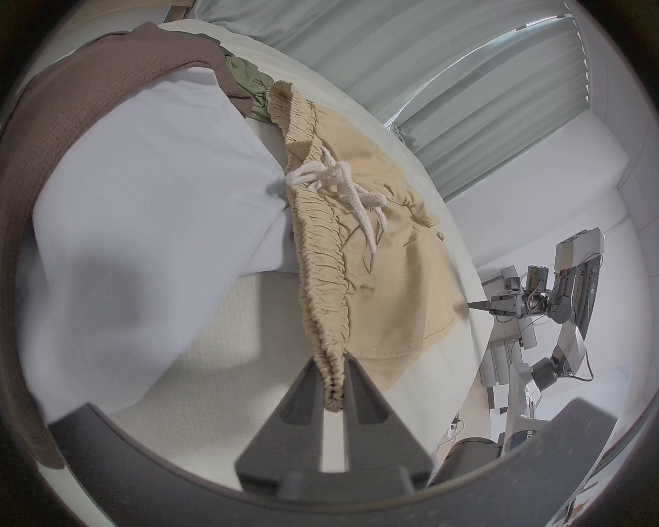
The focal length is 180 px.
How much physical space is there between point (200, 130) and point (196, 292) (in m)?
0.09

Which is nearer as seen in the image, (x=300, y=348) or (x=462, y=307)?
(x=300, y=348)

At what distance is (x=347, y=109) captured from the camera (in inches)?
19.55

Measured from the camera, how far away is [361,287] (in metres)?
0.13

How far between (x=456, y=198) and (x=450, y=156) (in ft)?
2.18

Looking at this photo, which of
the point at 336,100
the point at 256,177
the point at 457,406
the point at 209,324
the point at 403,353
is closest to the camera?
the point at 209,324

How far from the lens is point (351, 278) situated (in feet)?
0.37

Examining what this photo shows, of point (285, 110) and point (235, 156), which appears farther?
point (285, 110)

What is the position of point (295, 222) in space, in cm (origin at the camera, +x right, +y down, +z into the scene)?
(-2.1, -2.6, 10.8)

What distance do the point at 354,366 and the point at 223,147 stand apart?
137mm

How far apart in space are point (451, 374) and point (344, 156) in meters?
0.35

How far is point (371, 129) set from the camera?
56.3 centimetres

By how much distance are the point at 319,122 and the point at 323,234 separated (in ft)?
0.44

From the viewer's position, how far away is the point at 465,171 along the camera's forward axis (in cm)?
144.7

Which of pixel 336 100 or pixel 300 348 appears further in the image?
pixel 336 100

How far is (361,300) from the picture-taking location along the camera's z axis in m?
0.13

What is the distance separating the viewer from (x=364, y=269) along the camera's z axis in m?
0.13

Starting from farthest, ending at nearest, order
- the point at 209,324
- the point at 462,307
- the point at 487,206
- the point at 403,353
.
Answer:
1. the point at 487,206
2. the point at 462,307
3. the point at 403,353
4. the point at 209,324

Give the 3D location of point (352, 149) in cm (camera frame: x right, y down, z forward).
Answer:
(3.1, -15.2, 21.2)

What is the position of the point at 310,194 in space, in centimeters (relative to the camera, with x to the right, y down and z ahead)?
(-1.3, -4.8, 12.0)

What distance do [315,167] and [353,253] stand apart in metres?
0.07

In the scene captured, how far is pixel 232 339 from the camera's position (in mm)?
81

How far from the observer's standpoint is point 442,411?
0.17 meters
